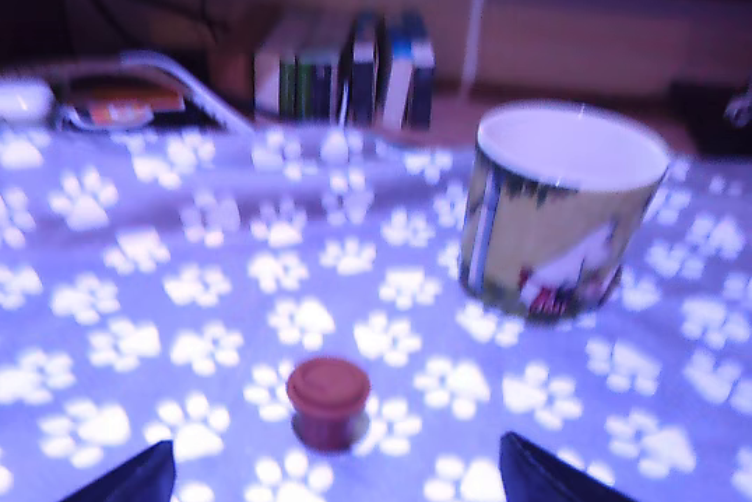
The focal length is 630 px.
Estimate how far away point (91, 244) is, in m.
0.34
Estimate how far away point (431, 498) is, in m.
0.23
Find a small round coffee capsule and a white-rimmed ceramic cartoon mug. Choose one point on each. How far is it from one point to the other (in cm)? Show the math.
Small round coffee capsule: at (327, 399), depth ~ 22.5 cm
White-rimmed ceramic cartoon mug: at (559, 210), depth ~ 26.6 cm
Gap across the image ~ 12.4 cm
Depth gap = 26.6 - 22.5 = 4.1 cm
Straight-line distance = sqrt(gap across the image**2 + depth gap**2) = sqrt(12.4**2 + 4.1**2) = 13.1 cm
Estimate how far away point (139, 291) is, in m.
0.32
